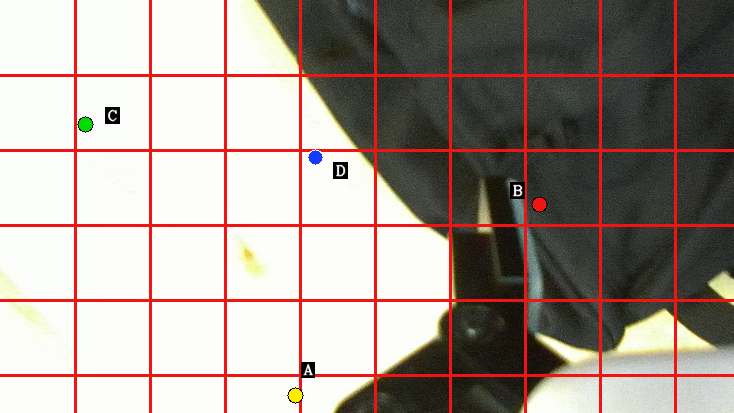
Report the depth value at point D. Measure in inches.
Around 12.0 inches.
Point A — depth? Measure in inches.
Around 13.9 inches.
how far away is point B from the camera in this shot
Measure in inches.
Around 10.7 inches.
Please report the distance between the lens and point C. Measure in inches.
Around 11.2 inches.
